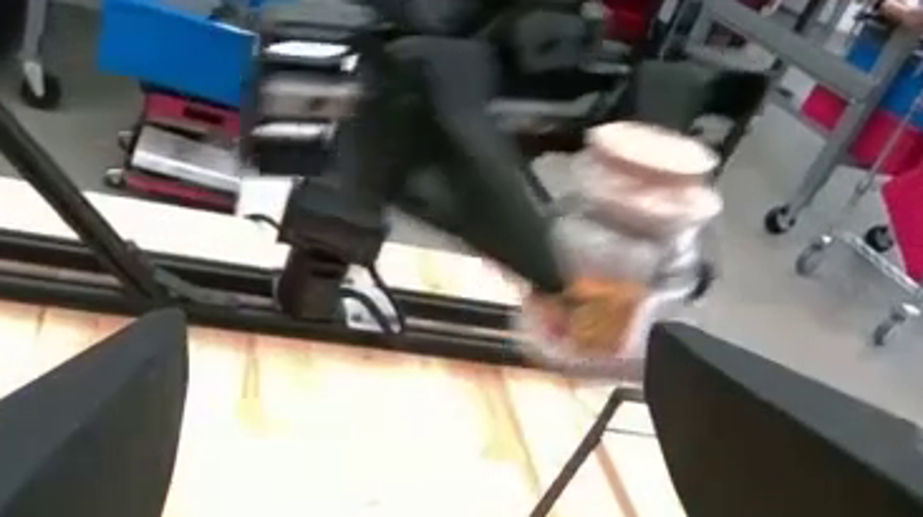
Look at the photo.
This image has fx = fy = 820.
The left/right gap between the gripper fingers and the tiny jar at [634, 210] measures 2.3 inches right.
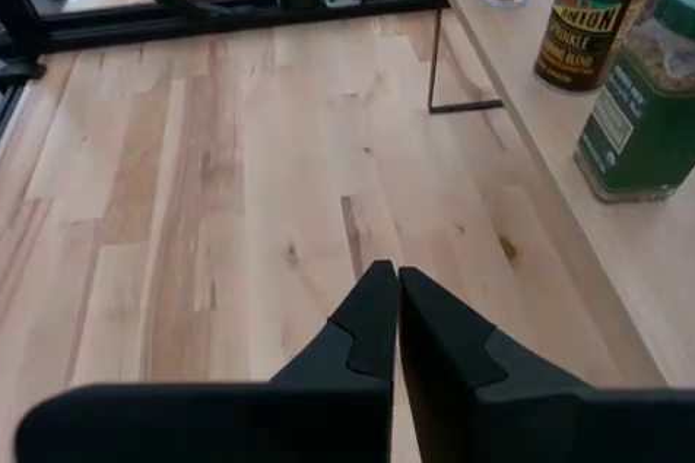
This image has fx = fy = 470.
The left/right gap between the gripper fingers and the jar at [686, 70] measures 5.0 inches right.
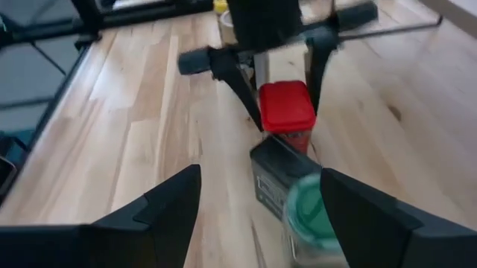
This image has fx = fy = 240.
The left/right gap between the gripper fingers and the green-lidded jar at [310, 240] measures 1.0 inches right.
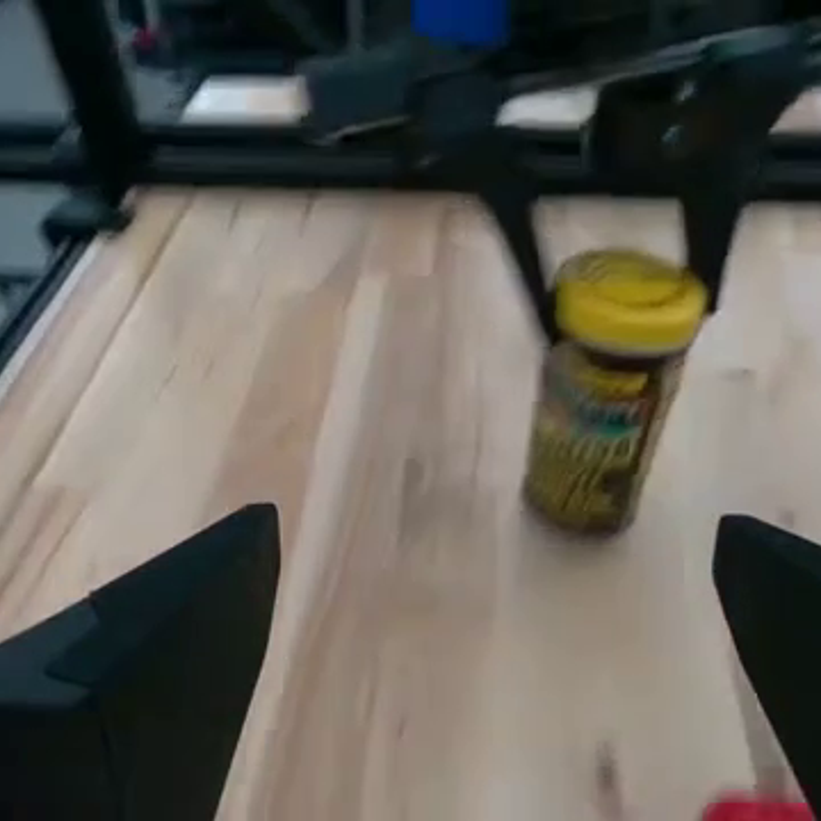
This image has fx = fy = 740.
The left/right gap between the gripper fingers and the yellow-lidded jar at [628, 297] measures 2.0 inches right.
